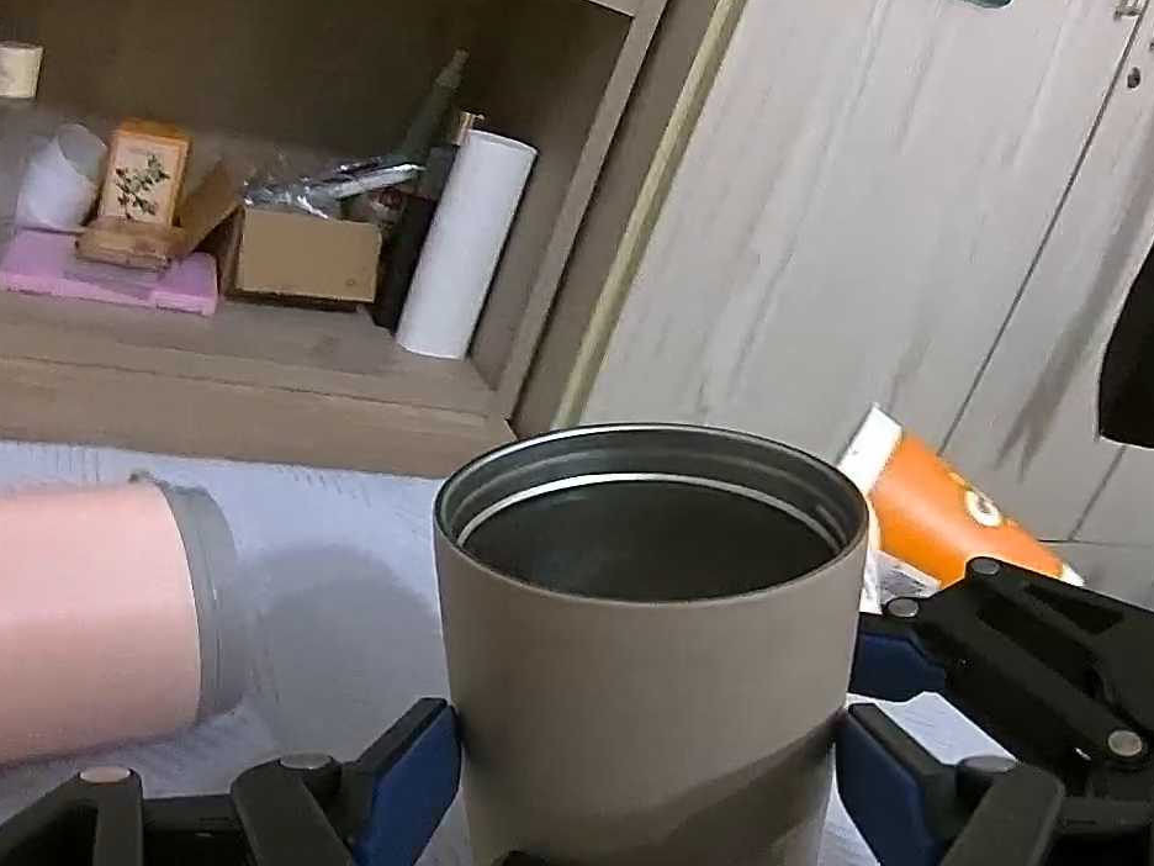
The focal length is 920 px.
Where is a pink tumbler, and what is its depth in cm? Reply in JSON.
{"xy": [1, 630], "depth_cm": 14.9}
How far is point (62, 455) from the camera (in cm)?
27.5
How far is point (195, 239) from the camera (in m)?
0.619
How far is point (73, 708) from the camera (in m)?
0.164
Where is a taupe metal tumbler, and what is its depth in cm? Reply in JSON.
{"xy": [649, 655], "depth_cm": 11.7}
